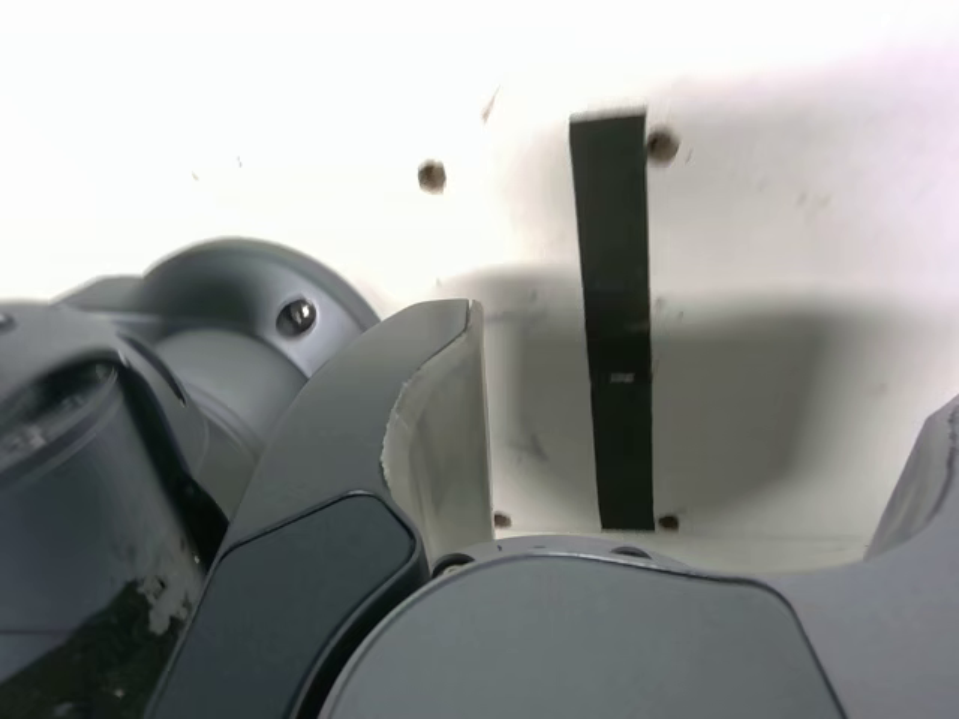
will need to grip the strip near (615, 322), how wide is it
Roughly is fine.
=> Somewhere near 20 mm.
